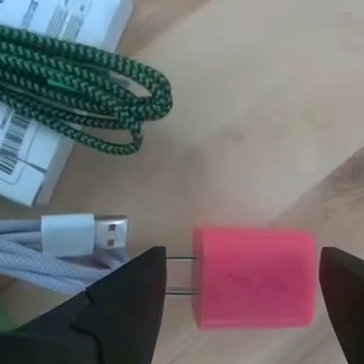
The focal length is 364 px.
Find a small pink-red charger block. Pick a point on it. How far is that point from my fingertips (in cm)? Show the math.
Where the fingertips would meet: at (245, 259), depth ≈ 10.9 cm
Small pink-red charger block: at (254, 277), depth ≈ 11.5 cm
Forward = object depth - fingertip depth = 11.5 - 10.9 = 0.6 cm
Right of the fingertips ≈ 0.3 cm
Down from the fingertips ≈ 0.7 cm
Distance = sqrt(forward^2 + right^2 + down^2) = sqrt(0.6^2 + 0.3^2 + 0.7^2) = 1.0 cm
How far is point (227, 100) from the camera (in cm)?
14.8
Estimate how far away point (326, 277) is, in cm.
10.2
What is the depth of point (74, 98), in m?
0.11
